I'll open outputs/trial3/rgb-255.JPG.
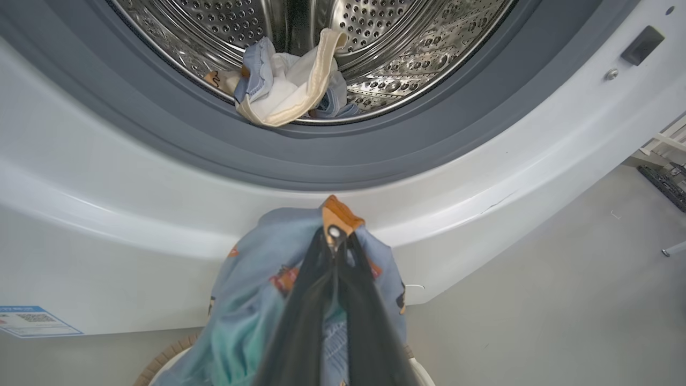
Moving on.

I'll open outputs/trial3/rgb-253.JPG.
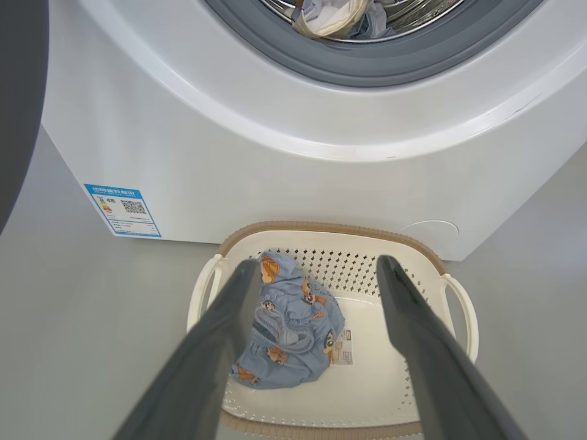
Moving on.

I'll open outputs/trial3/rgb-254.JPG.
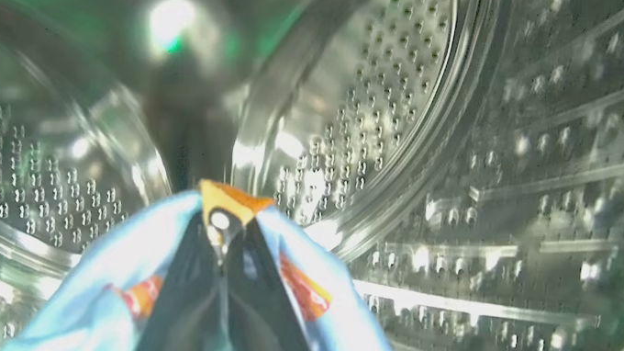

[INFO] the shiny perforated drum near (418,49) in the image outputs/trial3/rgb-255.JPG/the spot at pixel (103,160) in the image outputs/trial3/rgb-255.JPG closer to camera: The spot at pixel (103,160) in the image outputs/trial3/rgb-255.JPG.
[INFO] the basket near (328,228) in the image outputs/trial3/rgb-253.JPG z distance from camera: 14.9 inches.
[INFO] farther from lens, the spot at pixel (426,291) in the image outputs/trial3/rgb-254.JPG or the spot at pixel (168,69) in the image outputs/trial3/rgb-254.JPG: The spot at pixel (426,291) in the image outputs/trial3/rgb-254.JPG.
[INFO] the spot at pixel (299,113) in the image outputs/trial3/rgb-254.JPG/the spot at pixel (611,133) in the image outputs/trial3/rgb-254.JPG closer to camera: The spot at pixel (611,133) in the image outputs/trial3/rgb-254.JPG.
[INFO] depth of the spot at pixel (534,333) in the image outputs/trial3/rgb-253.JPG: 17.7 inches.
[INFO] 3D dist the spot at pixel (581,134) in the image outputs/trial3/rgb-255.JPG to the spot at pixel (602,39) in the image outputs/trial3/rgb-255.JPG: 3.1 inches.
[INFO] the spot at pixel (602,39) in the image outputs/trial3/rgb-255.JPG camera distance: 5.8 inches.
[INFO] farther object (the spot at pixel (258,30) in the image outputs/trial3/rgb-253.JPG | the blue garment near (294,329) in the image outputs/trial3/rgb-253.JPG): The blue garment near (294,329) in the image outputs/trial3/rgb-253.JPG.
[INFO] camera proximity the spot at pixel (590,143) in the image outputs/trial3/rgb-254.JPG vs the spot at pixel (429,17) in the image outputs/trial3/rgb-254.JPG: The spot at pixel (590,143) in the image outputs/trial3/rgb-254.JPG.
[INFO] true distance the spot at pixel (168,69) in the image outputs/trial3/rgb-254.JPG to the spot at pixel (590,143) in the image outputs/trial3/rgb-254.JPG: 11.1 inches.
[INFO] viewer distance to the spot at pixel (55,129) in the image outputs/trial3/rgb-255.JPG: 4.7 inches.
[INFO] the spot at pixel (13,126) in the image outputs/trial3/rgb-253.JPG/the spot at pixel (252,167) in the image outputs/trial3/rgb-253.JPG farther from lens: The spot at pixel (252,167) in the image outputs/trial3/rgb-253.JPG.
